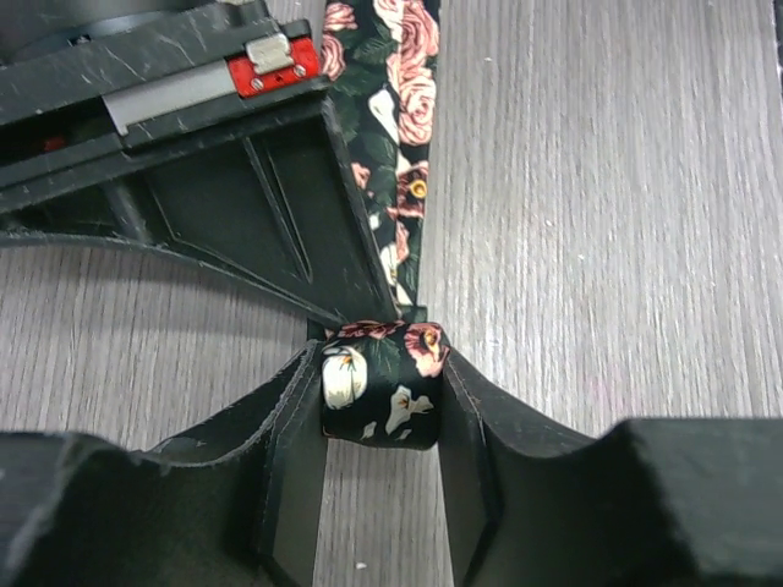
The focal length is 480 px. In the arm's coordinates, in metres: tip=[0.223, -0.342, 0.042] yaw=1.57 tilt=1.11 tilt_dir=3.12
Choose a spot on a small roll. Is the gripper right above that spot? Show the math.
Small roll: at (379, 398)
Spot straight below the gripper: (381, 354)
Gap right in the image ≈ -0.002 m
Gap up in the image ≈ -0.013 m
Image right, in the arm's axes = (cos(yaw), sin(yaw)) = (cos(1.57), sin(1.57)) = (0.001, 1.000)
Image up, in the arm's axes = (-sin(yaw), cos(yaw)) = (-1.000, 0.001)
Move = gap right · image right + gap up · image up = -0.002 · (0.001, 1.000) + (-0.013) · (-1.000, 0.001) = (0.013, -0.002) m
Target = tip + move = (0.223, -0.342) + (0.013, -0.002) = (0.236, -0.344) m
Length of the move = √(0.013² + (-0.002)²) = 0.013 m
Lined up (within 0.02 m)? 0.013 < 0.02, so yes
